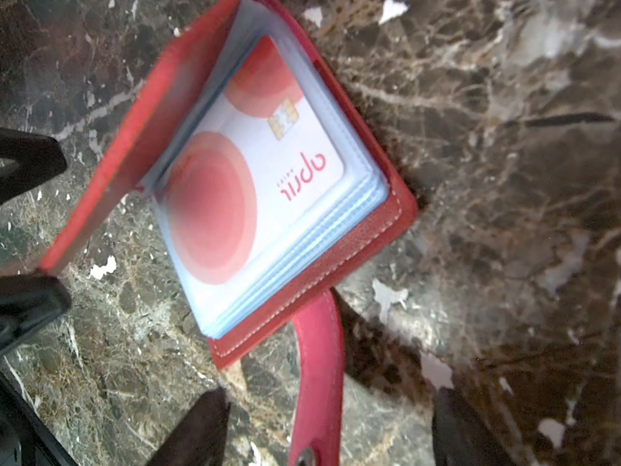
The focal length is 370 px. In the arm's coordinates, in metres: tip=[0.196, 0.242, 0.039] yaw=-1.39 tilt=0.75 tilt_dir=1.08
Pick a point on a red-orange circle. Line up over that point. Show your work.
Red-orange circle: at (211, 194)
Spot straight below the gripper: (373, 367)
Gap right in the image ≈ -0.052 m
Gap up in the image ≈ 0.051 m
Image right, in the arm's axes = (cos(yaw), sin(yaw)) = (cos(-1.39), sin(-1.39)) = (0.180, -0.984)
Image up, in the arm's axes = (-sin(yaw), cos(yaw)) = (0.984, 0.180)
Move = gap right × image right + gap up × image up = -0.052 × (0.180, -0.984) + 0.051 × (0.984, 0.180) = (0.041, 0.060) m
Goal = tip + move = (0.196, 0.242) + (0.041, 0.060) = (0.237, 0.302) m
Length of the move = √(0.041² + 0.060²) = 0.073 m
Lined up already (within 0.02 m)? 0.073 ≥ 0.02, so no
